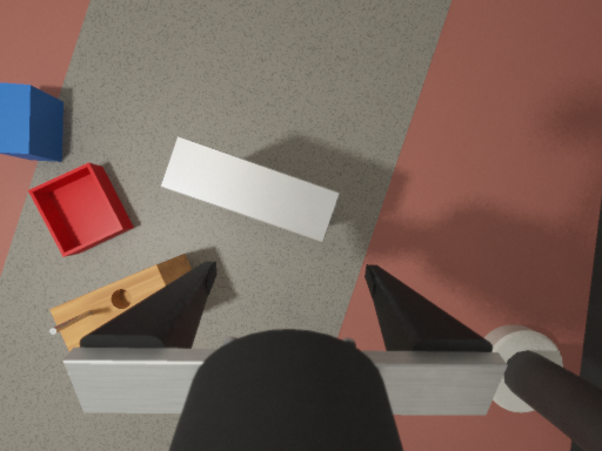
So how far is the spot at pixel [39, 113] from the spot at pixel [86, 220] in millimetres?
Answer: 104 millimetres
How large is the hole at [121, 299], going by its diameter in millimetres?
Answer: 16 millimetres
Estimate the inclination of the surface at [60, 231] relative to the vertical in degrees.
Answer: 2°
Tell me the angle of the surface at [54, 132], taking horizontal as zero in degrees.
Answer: 90°
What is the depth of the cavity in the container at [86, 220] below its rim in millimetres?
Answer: 21 millimetres
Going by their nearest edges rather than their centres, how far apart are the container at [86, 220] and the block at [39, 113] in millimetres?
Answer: 21 millimetres
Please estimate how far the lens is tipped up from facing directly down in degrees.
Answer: 4°
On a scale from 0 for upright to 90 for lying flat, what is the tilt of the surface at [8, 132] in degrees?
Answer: 90°
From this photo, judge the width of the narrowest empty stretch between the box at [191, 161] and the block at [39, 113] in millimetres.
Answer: 153 millimetres
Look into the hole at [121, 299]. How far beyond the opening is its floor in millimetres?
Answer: 13 millimetres
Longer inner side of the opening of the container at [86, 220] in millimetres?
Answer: 64 millimetres
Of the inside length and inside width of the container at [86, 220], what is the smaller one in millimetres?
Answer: 56 millimetres
